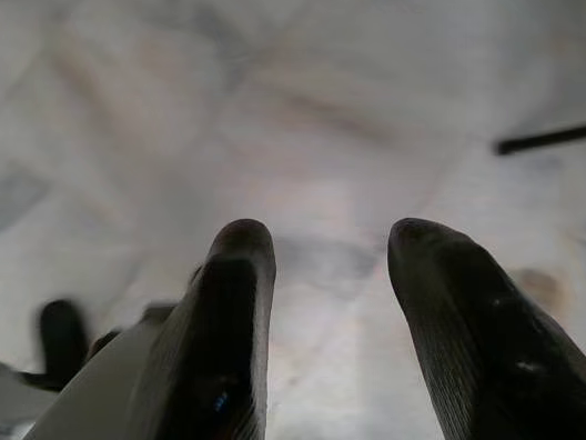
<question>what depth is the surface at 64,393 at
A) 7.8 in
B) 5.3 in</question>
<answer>A)</answer>
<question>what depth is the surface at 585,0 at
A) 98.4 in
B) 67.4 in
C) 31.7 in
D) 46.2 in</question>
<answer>C)</answer>
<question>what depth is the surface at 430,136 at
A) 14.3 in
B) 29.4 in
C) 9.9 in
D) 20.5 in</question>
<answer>B)</answer>
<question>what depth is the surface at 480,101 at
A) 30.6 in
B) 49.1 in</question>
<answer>A)</answer>
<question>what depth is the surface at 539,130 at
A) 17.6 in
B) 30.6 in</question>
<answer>B)</answer>
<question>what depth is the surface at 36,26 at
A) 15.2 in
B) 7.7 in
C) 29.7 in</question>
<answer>C)</answer>
